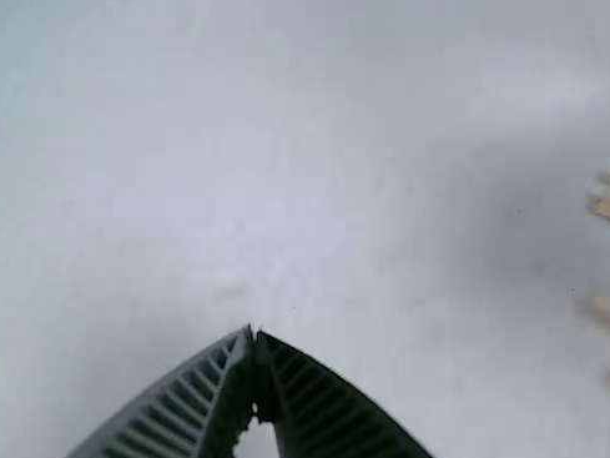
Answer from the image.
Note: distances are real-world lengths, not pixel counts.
1. What distance is there between point (x=553, y=437) and point (x=79, y=144)? No need to be exact.
About 0.22 metres
2. Give me the range from the camera to point (x=58, y=200). No need to be exact.
About 0.24 metres
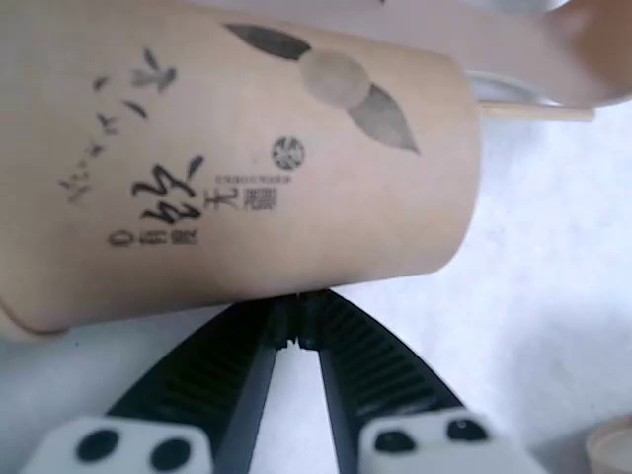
3. What distance is there between point (x=76, y=140) and point (x=380, y=196)? No need to be exact.
About 0.05 metres
4. Give me the range from the camera to point (x=442, y=438). No need to be exact.
About 0.07 metres
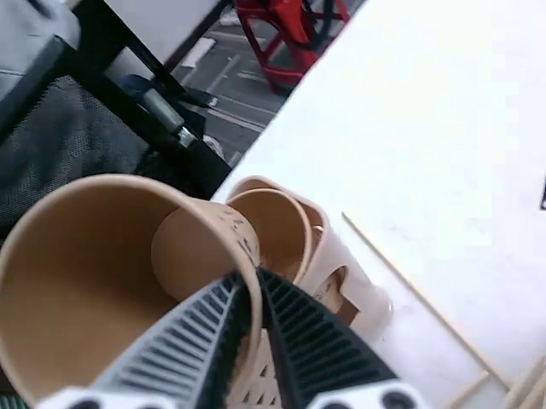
5. What distance is there between point (x=464, y=198) and point (x=376, y=96)? No need to be exact.
About 0.13 metres
6. Give me the range from the camera to point (x=185, y=311). No need to be exact.
About 0.10 metres
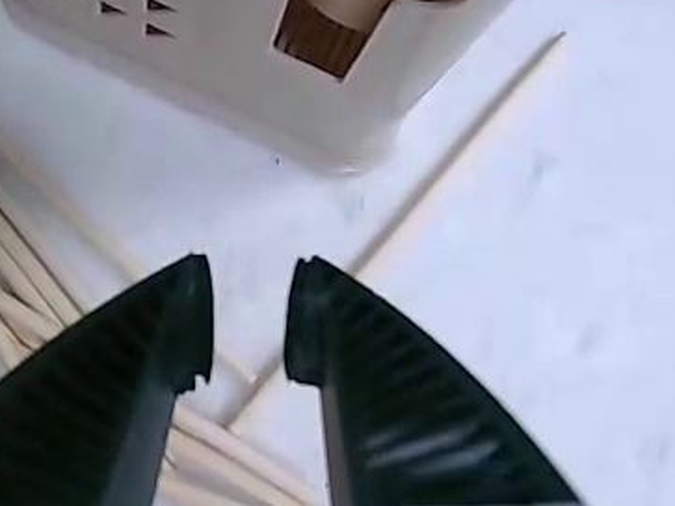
7. What distance is there between point (x=119, y=460) and point (x=186, y=43)? No need to be exact.
About 0.17 metres
8. Give me the range from the camera to point (x=661, y=112). No need to be exact.
About 0.33 metres
